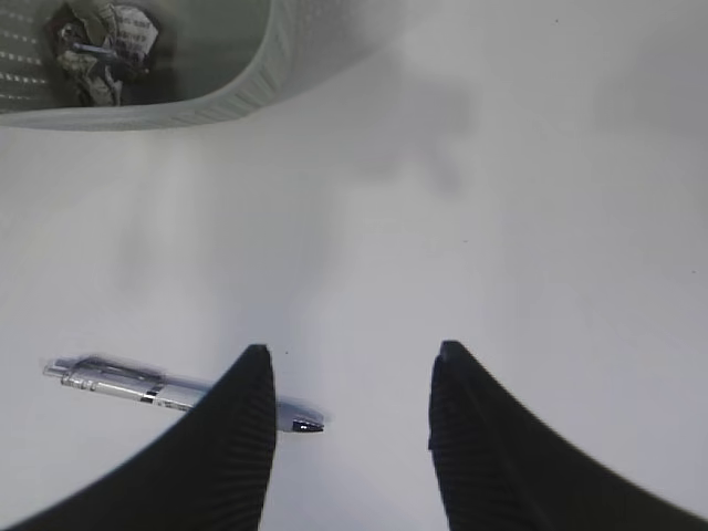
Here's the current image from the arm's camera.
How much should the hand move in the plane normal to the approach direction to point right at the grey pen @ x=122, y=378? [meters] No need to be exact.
It's 0.12m to the left and 0.11m down.
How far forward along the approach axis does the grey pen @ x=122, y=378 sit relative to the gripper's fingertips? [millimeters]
Still 134mm.
